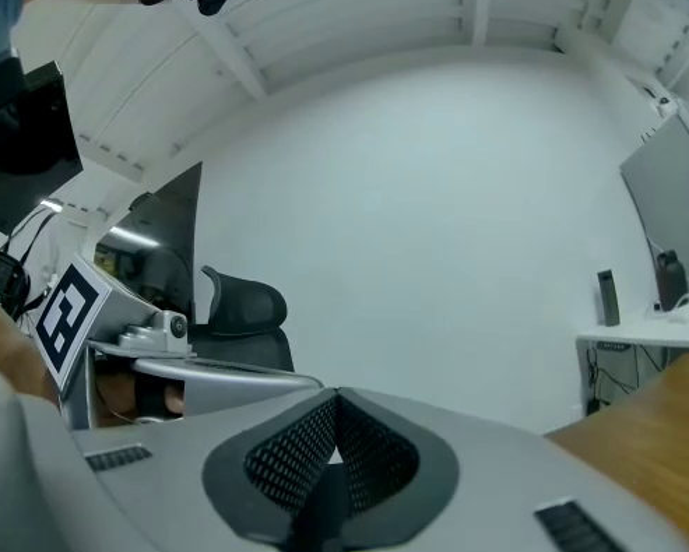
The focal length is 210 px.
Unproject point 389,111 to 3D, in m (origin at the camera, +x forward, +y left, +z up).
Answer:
(0.974, -0.247, 0.907)

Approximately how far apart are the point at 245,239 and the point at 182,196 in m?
0.41

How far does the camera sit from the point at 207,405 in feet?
0.29

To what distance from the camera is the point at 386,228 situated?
0.87 metres

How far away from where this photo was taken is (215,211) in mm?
1207

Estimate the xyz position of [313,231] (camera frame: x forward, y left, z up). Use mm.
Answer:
(969, 144, 211)

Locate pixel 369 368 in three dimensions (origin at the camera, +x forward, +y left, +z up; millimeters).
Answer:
(793, -101, -368)

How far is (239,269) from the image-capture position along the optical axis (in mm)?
1061

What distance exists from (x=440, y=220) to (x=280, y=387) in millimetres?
881

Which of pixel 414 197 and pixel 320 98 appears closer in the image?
pixel 414 197

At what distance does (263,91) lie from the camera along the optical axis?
1.24 m

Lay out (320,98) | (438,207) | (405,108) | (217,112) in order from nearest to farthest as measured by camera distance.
(438,207) → (405,108) → (320,98) → (217,112)

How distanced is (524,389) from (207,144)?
8.383ft

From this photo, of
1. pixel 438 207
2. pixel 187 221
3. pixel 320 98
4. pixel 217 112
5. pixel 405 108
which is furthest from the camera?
pixel 217 112

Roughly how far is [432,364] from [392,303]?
28.1 centimetres

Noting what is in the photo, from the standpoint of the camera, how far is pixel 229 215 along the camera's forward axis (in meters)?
1.16

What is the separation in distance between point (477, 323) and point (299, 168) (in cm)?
112.8

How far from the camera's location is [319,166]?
102.8 cm

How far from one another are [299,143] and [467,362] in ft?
4.54

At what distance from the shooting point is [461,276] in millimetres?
756

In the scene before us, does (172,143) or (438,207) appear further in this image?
(172,143)

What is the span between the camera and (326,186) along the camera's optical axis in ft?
3.26

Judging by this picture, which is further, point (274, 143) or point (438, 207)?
point (274, 143)
